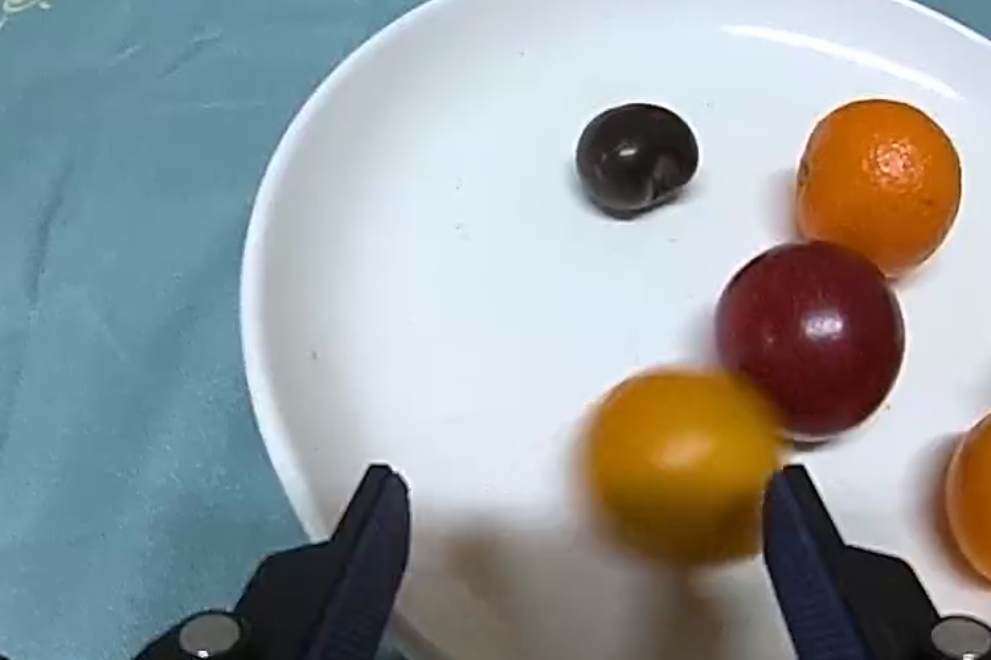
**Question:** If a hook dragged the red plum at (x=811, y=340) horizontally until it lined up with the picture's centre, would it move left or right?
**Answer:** Left.

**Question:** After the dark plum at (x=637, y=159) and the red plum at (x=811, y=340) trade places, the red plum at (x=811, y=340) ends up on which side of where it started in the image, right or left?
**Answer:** Left.

